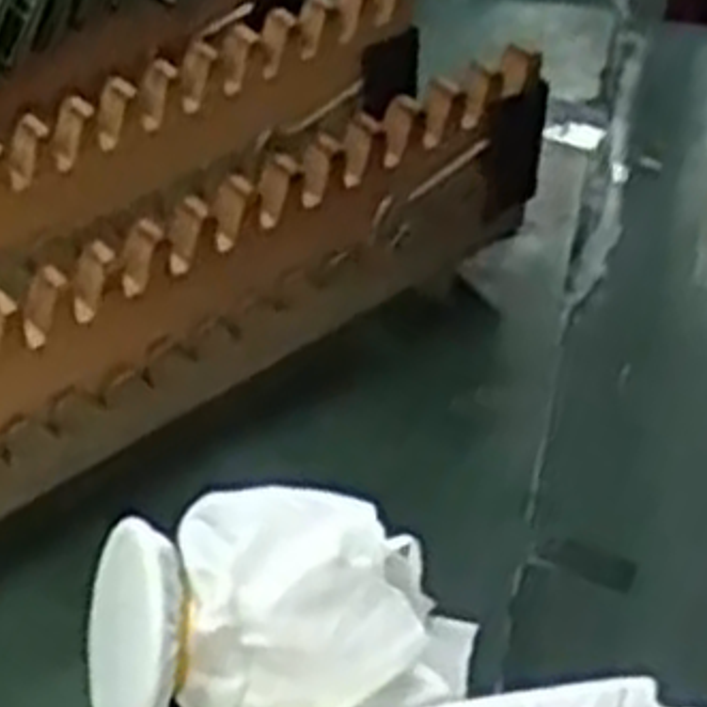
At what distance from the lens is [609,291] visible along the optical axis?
520 millimetres

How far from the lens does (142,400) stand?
1.355ft

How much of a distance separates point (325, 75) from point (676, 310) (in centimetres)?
14.3

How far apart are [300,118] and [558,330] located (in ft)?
0.330

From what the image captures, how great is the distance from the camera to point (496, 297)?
498 mm

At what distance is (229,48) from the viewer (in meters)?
0.451

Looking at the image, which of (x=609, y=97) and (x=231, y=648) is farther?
(x=609, y=97)

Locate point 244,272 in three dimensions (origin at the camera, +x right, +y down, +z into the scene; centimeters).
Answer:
(-2.9, -2.1, 41.7)

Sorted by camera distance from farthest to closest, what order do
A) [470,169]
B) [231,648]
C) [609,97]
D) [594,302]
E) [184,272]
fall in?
[609,97]
[594,302]
[470,169]
[184,272]
[231,648]

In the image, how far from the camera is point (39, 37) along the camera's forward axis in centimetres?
46.4

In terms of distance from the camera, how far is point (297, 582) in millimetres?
363

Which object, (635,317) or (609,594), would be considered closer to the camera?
(609,594)

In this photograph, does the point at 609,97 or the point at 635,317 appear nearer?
the point at 635,317

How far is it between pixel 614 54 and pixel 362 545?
28.5 centimetres

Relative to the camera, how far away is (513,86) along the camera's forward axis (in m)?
0.451

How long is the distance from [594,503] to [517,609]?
0.040m

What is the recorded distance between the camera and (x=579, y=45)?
1.882 ft

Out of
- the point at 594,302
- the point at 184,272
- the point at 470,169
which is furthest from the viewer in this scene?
the point at 594,302

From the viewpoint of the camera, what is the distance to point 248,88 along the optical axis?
46.1 cm

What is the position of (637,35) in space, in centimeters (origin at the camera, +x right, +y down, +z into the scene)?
(10.7, -12.0, 61.0)

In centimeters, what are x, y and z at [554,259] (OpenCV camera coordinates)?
(6.4, -3.0, 51.1)

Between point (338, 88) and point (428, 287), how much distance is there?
66mm

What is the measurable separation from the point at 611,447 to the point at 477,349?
0.051m
